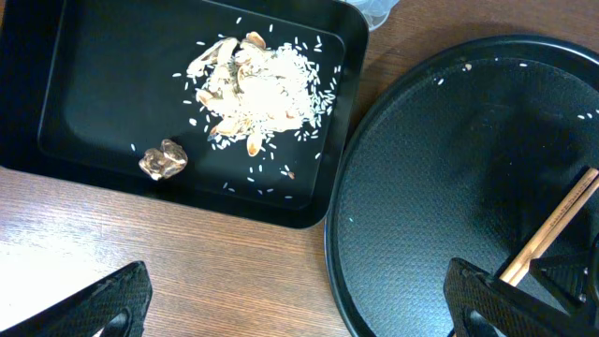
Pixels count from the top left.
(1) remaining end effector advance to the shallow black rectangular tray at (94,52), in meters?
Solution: The shallow black rectangular tray at (94,52): 0.209m.
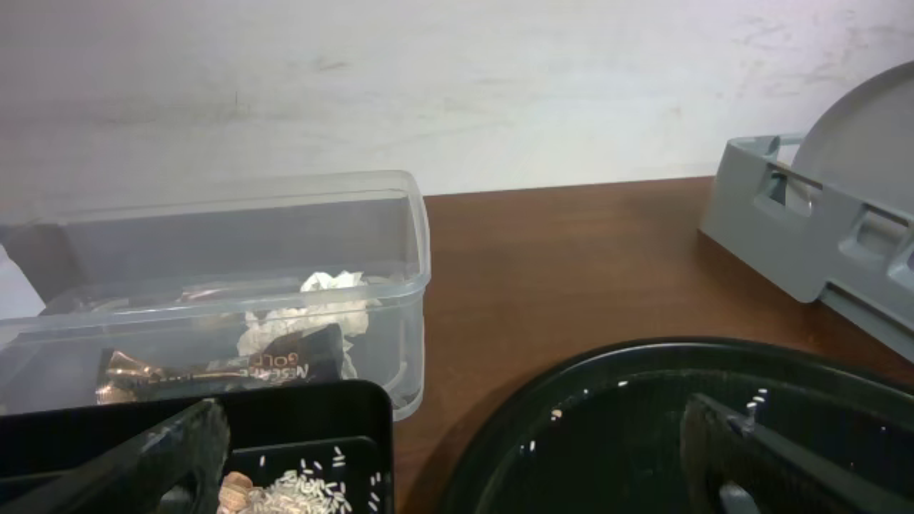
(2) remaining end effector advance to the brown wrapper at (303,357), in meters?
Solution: The brown wrapper at (303,357): 0.156m.
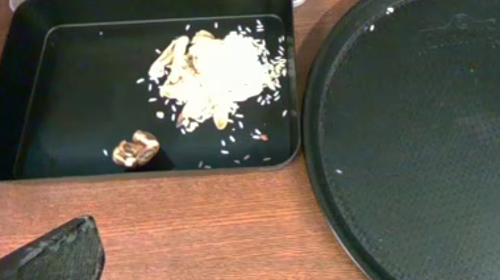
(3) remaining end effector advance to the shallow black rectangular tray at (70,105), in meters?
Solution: The shallow black rectangular tray at (70,105): 0.283m.
